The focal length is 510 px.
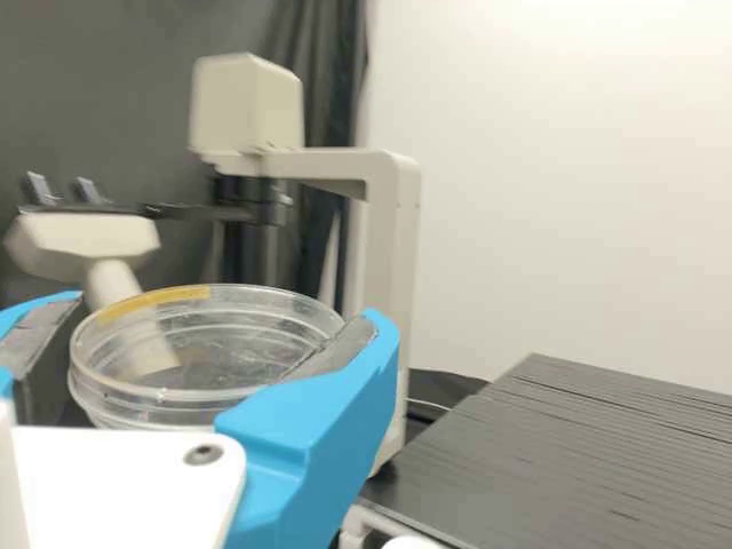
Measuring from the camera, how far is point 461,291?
44.99 inches

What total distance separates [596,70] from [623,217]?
0.921 ft

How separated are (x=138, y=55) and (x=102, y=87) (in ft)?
0.314

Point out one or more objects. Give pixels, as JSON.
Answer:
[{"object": "dish", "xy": [195, 397]}]

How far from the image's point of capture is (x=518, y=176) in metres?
1.062

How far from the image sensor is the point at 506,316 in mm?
1089

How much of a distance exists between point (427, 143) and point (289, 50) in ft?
1.350

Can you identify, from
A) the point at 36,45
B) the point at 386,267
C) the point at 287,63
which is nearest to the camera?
the point at 386,267

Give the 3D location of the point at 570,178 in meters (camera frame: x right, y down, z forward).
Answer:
(0.398, -0.184, 1.007)

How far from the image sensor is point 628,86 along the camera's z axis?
0.943m

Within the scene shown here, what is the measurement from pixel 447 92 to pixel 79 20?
72.0cm

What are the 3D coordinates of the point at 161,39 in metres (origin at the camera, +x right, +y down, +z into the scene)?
(-0.397, -0.456, 1.010)

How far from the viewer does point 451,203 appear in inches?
45.31

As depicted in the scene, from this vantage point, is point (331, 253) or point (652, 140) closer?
point (652, 140)

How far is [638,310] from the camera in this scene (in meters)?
0.960

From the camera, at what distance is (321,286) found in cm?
142.0

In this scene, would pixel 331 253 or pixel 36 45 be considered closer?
pixel 36 45

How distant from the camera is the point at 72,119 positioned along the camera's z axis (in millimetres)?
930
